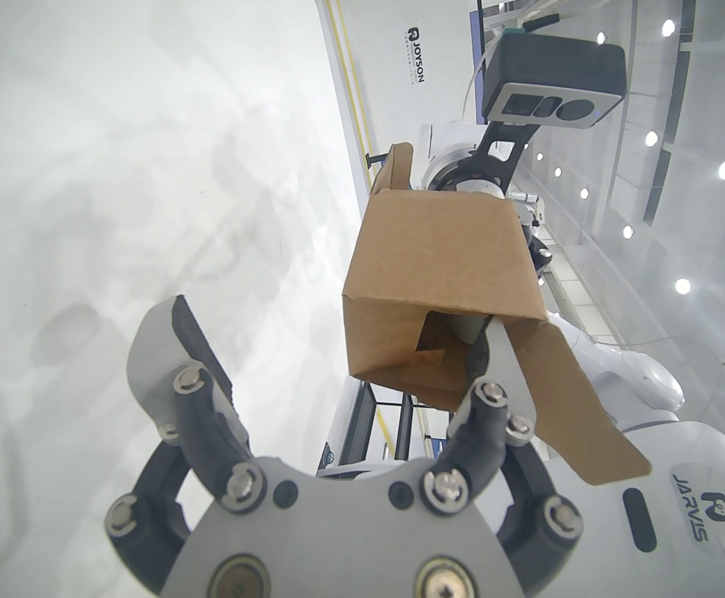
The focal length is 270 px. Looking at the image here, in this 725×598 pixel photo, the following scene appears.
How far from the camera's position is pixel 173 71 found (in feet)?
0.61

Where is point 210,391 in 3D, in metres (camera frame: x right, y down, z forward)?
(-0.037, 0.024, 0.074)

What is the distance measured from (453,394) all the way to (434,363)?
1.9cm

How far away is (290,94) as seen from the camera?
1.138ft

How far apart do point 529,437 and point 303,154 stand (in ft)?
1.33

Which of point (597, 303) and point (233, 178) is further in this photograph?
point (597, 303)

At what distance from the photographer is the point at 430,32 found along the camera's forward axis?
2035 millimetres

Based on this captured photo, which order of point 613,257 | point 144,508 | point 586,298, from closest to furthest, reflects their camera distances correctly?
point 144,508 < point 613,257 < point 586,298

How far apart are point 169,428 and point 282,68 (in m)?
0.42

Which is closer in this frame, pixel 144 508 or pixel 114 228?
pixel 144 508

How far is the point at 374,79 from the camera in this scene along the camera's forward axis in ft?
7.76

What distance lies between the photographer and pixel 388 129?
8.503 feet

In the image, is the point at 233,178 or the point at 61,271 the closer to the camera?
the point at 61,271

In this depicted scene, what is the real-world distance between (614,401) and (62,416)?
69.1cm

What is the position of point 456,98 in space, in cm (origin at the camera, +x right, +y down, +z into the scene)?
(95.6, -178.2, 226.8)

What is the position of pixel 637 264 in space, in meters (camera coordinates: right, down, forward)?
(4.314, -0.586, 3.735)

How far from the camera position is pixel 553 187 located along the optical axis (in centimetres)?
537.3

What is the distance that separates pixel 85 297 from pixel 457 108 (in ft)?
9.82

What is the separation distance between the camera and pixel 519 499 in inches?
2.70

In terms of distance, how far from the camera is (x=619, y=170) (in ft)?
12.58

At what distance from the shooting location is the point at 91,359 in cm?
14.0

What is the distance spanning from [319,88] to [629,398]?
726mm

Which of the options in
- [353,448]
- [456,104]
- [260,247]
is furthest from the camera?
[456,104]
